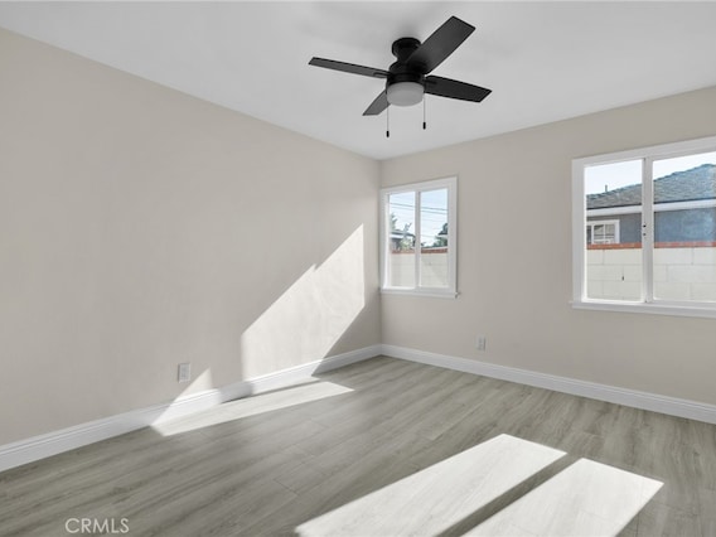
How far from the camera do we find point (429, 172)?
14.7 feet

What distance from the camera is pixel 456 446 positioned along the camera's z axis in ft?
8.20

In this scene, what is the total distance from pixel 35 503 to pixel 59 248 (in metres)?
1.43

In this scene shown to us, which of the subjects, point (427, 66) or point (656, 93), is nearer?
point (427, 66)

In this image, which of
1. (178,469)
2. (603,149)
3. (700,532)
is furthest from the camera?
(603,149)

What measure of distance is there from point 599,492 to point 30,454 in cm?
327

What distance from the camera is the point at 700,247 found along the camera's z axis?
298cm

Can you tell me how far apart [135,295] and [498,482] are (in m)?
2.67

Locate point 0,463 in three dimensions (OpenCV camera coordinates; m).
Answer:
(-2.06, 1.13, 2.12)

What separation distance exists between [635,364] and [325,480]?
2.79 m

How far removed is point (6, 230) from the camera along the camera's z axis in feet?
7.07

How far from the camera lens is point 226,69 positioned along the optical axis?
8.61 feet

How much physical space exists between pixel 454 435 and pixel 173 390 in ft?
7.05

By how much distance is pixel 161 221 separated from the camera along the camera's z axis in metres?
2.84

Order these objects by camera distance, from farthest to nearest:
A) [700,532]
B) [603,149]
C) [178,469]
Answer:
[603,149], [178,469], [700,532]

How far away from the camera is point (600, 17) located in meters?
2.10

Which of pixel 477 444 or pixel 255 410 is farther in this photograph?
pixel 255 410

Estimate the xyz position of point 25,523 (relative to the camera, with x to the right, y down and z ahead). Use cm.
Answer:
(-156, 120, 172)

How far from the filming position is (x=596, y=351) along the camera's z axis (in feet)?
11.1

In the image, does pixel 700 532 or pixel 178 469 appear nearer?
pixel 700 532

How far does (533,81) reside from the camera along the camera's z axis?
2.81 meters

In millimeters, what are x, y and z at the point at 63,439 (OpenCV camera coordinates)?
(-1877, 1090, 2352)

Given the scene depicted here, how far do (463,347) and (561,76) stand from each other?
2.72 meters
